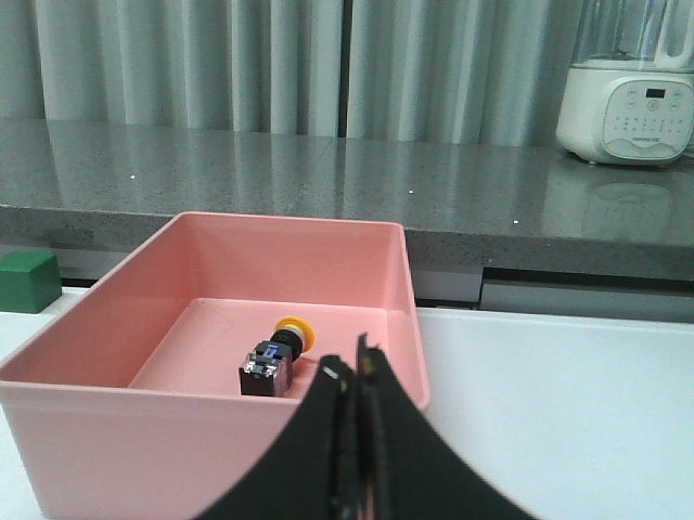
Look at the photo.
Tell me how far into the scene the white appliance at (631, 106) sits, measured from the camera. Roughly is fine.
approximately 884 millimetres

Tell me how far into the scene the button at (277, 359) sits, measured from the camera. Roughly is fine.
approximately 426 millimetres

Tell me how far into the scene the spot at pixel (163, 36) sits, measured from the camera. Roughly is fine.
approximately 1158 millimetres

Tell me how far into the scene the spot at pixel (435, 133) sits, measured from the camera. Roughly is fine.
approximately 1182 millimetres

